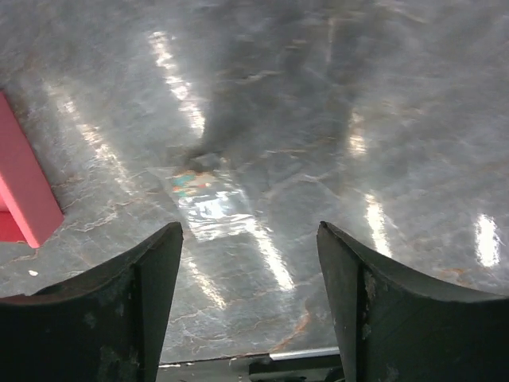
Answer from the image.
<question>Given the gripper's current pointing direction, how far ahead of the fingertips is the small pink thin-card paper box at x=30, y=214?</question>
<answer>16 millimeters</answer>
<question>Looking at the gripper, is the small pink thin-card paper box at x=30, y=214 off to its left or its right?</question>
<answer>left</answer>
